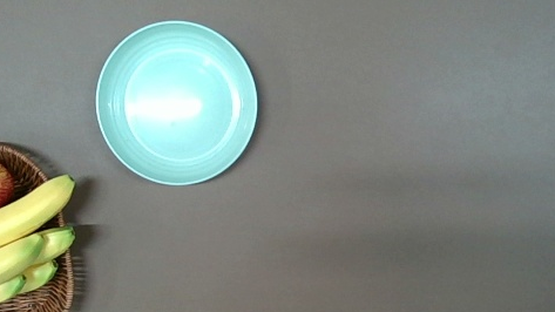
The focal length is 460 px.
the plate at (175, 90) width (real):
8 inches.
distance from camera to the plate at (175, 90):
23 inches.
